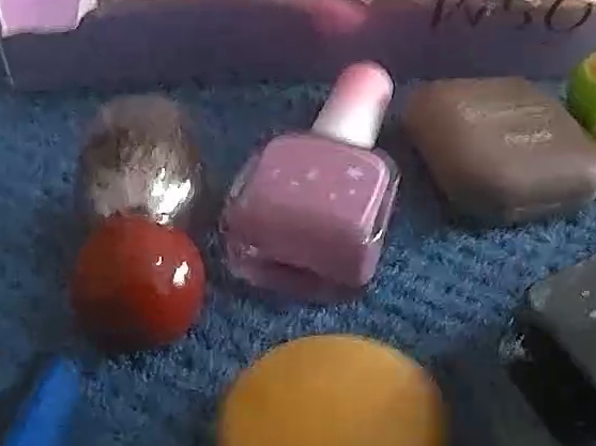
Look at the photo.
Ignoring how they appear in the image, which is bigger: the red bead located at (140, 272) or the brown compact located at (508, 156)? Return JSON. Answer: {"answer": "brown compact"}
Horizontal direction for moving the red bead located at (140, 272) to the brown compact located at (508, 156)? (left/right)
Return JSON. Answer: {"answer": "right"}
The brown compact located at (508, 156) is the destination. Which way should the orange disc located at (331, 431) be pushed: left or right? Return JSON. Answer: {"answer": "right"}
Relative to where the brown compact located at (508, 156) is, is the orange disc located at (331, 431) closer to the lens or farther from it? Return JSON. Answer: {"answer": "closer"}
To be placed on the orange disc located at (331, 431), does the red bead located at (140, 272) have to go down or up in the frame? Return JSON. Answer: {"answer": "down"}
If the robot picked up the brown compact located at (508, 156), which way would it have to carry it in the image to reach the red bead located at (140, 272), down or up? Return JSON. Answer: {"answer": "down"}
